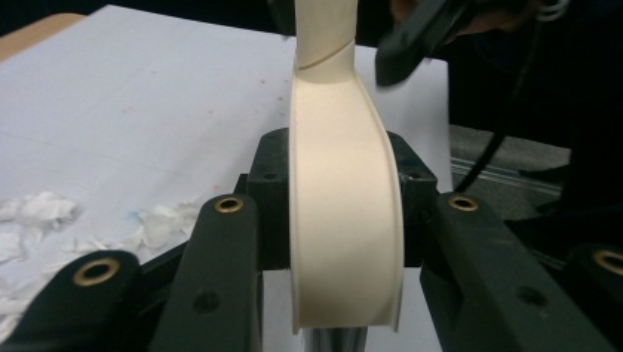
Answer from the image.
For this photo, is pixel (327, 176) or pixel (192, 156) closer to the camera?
pixel (327, 176)

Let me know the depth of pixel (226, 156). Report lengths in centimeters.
28.0 cm

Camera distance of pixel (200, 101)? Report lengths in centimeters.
33.4 cm

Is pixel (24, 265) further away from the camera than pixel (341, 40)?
yes

